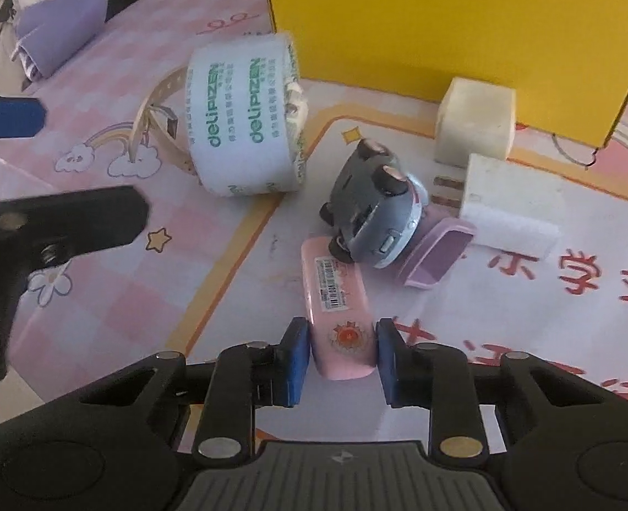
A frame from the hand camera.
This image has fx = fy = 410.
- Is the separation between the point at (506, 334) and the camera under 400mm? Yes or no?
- Yes.
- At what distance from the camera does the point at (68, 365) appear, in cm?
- It's roughly 18.3cm from the lens.
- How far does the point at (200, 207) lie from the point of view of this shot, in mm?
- It's about 227mm away.
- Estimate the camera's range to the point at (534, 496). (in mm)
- That's 43mm.
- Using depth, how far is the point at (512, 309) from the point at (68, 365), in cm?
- roughly 22.3cm
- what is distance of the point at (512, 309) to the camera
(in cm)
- Its depth is about 17.3cm.
